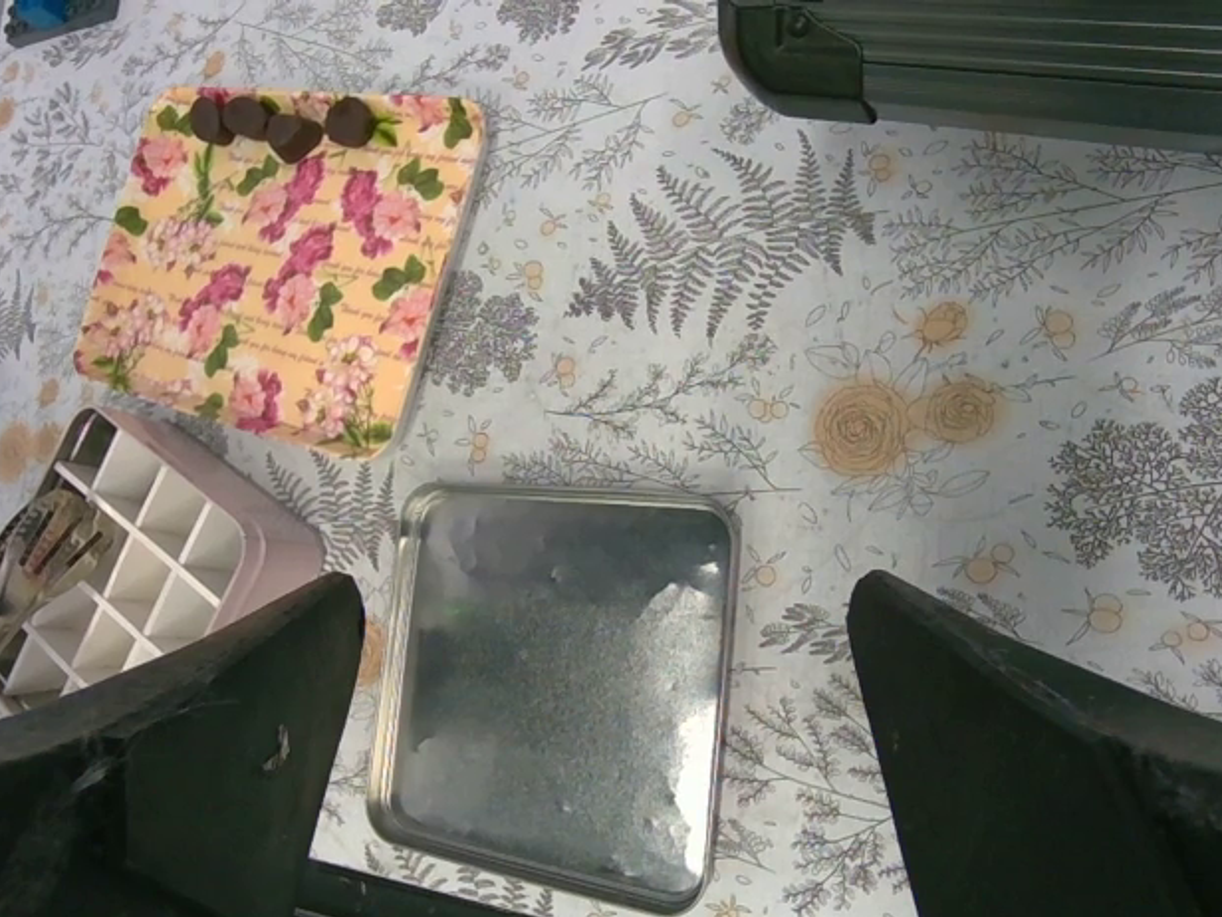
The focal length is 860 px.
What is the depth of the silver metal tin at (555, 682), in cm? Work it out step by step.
Physical span ≈ 18.7 cm
Edges: (534, 878), (577, 491)
Span in pixels = √((577 − 534)² + (878 − 491)²) = 389 px
Depth = focal length × physical span ÷ span in pixels = 860 × 18.7 ÷ 389 = 41.3 cm
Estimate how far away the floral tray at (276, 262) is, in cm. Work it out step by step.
Physical span ≈ 21.3 cm
Edges: (229, 423), (323, 95)
Span in pixels = √((323 − 229)² + (423 − 95)²) = 341 px
Depth = focal length × physical span ÷ span in pixels = 860 × 21.3 ÷ 341 = 53.7 cm
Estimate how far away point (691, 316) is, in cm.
41.9
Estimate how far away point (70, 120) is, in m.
0.665
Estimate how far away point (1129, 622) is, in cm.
32.4
